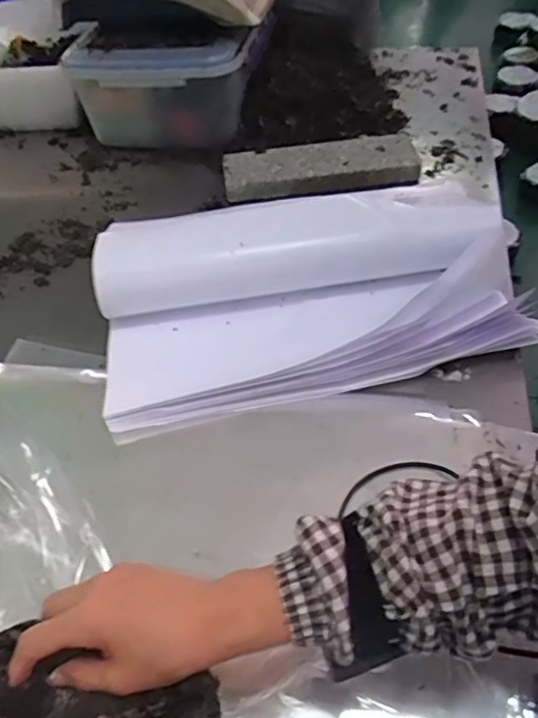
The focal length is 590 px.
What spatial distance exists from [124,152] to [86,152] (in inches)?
2.82

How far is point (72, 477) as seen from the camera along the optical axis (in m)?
0.575

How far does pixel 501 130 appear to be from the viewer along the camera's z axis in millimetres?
2190

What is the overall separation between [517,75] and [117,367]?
2350mm

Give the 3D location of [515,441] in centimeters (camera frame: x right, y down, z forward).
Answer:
(24.4, 8.2, 58.8)

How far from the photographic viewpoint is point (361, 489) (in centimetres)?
54.5

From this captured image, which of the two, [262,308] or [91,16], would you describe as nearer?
[262,308]

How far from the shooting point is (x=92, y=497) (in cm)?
56.3

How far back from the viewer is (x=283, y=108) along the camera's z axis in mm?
1006

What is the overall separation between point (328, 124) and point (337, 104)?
37 mm

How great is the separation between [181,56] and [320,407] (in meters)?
0.614

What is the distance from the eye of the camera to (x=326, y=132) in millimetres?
1029

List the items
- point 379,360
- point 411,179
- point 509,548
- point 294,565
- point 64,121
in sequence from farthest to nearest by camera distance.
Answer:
point 64,121
point 411,179
point 379,360
point 294,565
point 509,548

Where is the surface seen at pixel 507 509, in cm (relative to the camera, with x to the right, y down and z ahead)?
(13.9, 8.9, 34.8)

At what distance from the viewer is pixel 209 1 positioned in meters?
0.887

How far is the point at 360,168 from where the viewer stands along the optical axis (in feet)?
2.982

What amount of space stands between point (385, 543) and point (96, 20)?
97.0cm

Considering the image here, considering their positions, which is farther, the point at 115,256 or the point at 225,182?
the point at 225,182

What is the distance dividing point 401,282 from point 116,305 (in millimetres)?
350

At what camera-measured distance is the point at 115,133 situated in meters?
1.028

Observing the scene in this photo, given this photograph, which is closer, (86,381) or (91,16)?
(86,381)

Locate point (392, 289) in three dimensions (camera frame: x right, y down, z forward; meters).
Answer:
(0.152, -0.085, 0.728)

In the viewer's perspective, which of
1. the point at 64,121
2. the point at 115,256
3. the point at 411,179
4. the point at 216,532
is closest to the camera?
the point at 216,532
